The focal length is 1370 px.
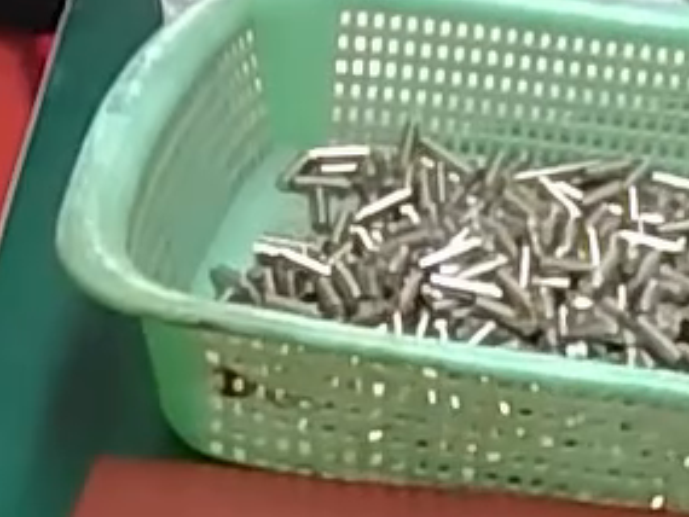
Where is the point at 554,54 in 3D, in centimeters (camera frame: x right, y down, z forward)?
(7.7, -7.5, 49.6)

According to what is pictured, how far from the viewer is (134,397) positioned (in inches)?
16.14

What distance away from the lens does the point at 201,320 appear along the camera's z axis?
1.061 ft

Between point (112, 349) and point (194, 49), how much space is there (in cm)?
10.0

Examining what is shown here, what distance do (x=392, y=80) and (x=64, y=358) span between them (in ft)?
0.54

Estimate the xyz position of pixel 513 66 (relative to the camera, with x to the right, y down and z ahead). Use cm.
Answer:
(6.3, -7.1, 50.2)

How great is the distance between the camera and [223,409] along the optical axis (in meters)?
0.37

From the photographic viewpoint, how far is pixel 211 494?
341 millimetres

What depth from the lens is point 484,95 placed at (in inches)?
20.03

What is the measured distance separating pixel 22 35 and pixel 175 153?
1009 millimetres

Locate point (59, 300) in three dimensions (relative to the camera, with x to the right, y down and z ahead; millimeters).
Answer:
(-89, 13, 439)

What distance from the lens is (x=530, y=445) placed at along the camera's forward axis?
1.149 ft

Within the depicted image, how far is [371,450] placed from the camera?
360mm

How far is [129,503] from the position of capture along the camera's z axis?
33.2cm

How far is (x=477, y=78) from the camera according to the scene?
0.51 meters
